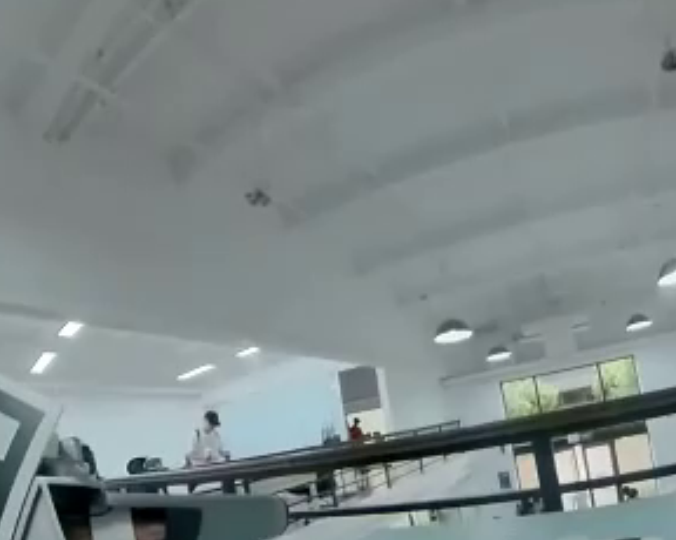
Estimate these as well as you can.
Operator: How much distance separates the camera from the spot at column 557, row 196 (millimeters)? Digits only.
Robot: 4086
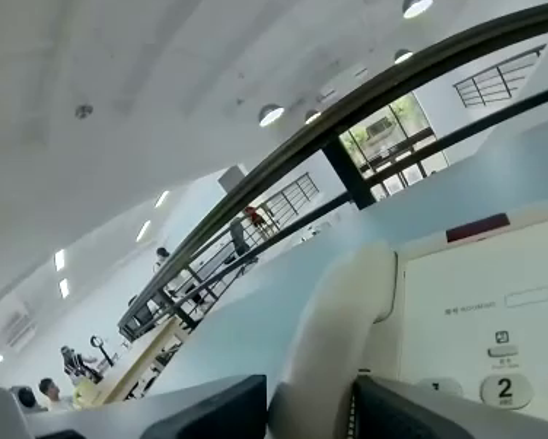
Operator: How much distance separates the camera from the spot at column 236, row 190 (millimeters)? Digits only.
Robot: 807
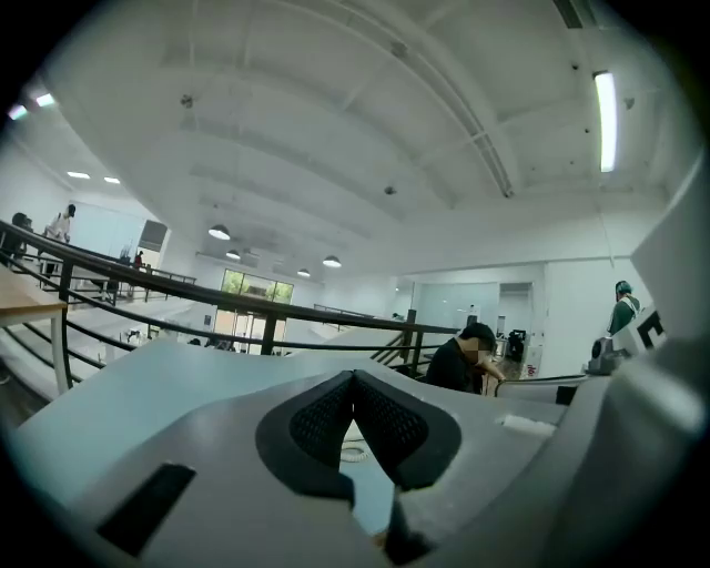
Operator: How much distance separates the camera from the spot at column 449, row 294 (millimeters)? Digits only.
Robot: 4664
